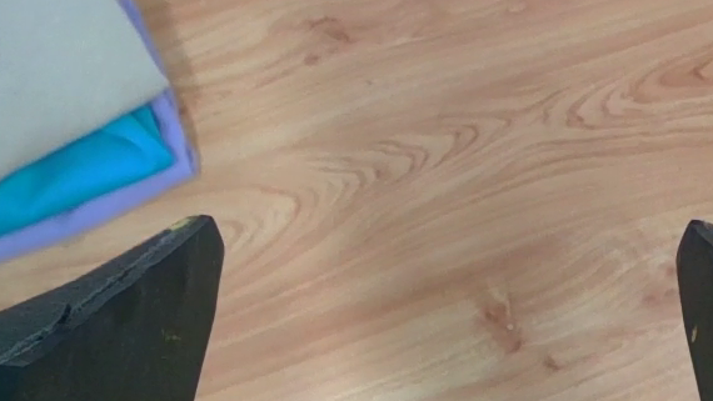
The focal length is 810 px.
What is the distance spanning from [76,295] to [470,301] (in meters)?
0.317

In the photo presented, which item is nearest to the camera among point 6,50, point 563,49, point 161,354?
point 161,354

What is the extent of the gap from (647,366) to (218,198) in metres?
0.235

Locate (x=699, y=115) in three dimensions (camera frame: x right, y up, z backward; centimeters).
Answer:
(18.5, 4.5, -41.7)

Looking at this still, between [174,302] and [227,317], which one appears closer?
[174,302]

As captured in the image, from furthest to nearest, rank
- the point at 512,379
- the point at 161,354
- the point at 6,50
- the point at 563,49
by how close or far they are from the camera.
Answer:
1. the point at 563,49
2. the point at 512,379
3. the point at 6,50
4. the point at 161,354

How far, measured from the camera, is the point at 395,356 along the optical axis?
41.0cm

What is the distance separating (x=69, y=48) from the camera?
38.0cm

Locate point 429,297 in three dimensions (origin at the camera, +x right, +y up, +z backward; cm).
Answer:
(3.8, -4.9, -41.4)

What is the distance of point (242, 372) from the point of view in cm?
41.7

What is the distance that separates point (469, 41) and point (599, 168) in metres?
0.099

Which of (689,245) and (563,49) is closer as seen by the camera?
(689,245)

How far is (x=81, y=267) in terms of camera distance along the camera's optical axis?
0.436 metres

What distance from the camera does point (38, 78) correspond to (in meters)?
0.378

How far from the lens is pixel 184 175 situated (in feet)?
1.392

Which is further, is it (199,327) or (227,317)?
(227,317)

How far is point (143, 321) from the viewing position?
0.386 feet

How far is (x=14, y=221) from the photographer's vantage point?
40.6cm

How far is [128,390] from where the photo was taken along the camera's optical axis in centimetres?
11.4

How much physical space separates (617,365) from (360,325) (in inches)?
5.09

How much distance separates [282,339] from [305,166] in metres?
0.089

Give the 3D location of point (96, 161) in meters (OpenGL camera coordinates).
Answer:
(-0.122, 0.019, -0.404)

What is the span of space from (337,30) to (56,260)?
188 mm
